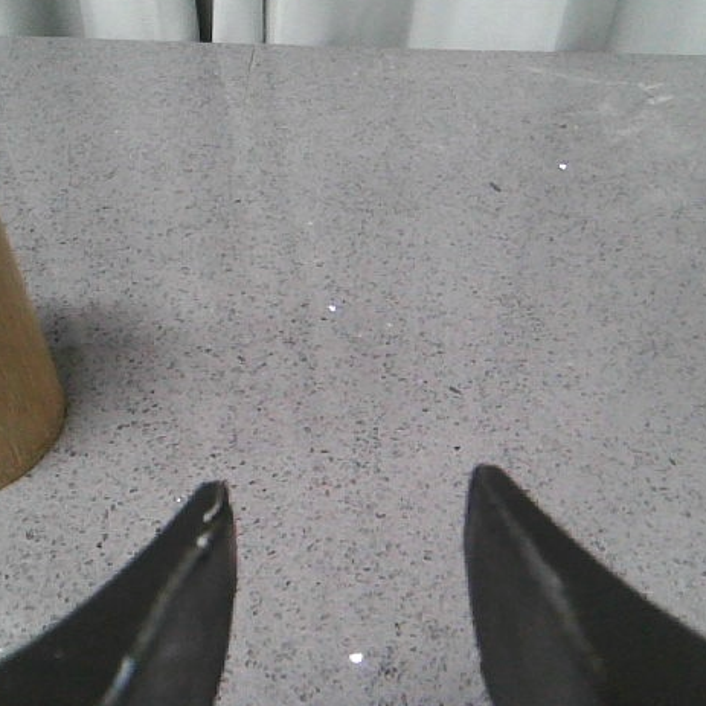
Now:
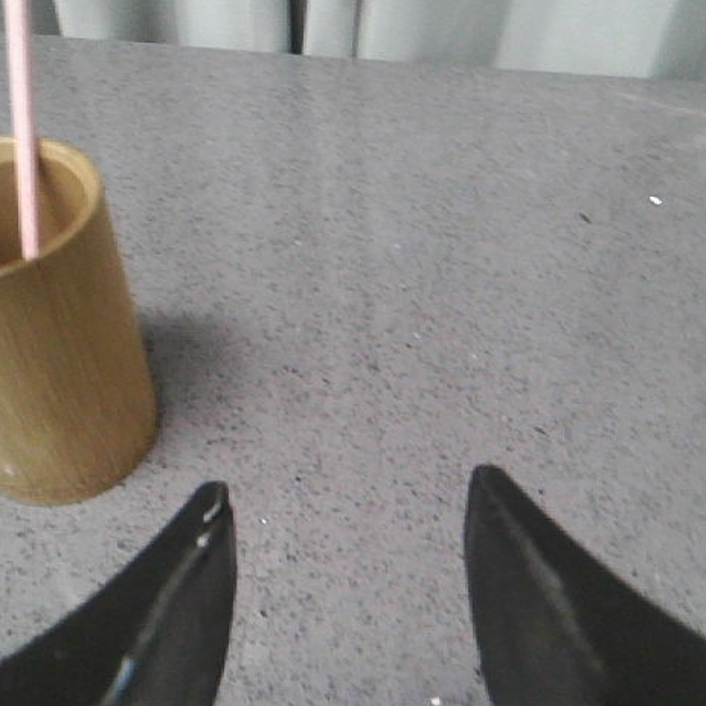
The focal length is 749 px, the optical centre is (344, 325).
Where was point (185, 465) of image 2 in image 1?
[94, 452]
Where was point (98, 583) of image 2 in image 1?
[6, 575]
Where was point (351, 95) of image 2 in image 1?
[261, 79]
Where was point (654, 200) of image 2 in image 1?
[561, 166]
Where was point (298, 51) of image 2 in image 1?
[207, 39]
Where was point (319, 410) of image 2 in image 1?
[234, 387]
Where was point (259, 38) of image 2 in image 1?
[166, 28]
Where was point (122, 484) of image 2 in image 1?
[28, 474]
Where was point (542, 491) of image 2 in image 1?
[458, 447]
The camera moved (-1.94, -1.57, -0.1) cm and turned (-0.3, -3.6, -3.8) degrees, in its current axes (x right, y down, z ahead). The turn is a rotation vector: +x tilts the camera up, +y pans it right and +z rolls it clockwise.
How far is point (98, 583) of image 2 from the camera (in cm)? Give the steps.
In image 1: (6, 575)
Lens distortion: small
With the camera's turn undone = (6, 575) rotated by (0.3, 3.6, 3.8) degrees = (47, 543)
Shift in x = 47 - 98 = -51 px
Pixels from centre = 47 - 344 = -297 px
Depth = (focal length * move right - pixels from centre * move ahead) / shift = (749 * (-1.94) - (-297) * (-0.1)) / (-51) = (-1453.06 - 29.7) / (-51) = -1482.76 / (-51) = 29.1 cm
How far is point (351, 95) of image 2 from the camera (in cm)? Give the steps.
In image 1: (261, 79)
Lens distortion: small
With the camera's turn undone = (261, 79) rotated by (0.3, 3.6, 3.8) degrees = (325, 72)
Shift in x = 325 - 351 = -26 px
Pixels from centre = 325 - 344 = -19 px
Depth = (focal length * move right - pixels from centre * move ahead) / shift = (749 * (-1.94) - (-19) * (-0.1)) / (-26) = (-1453.06 - 1.9) / (-26) = -1454.96 / (-26) = 56.0 cm
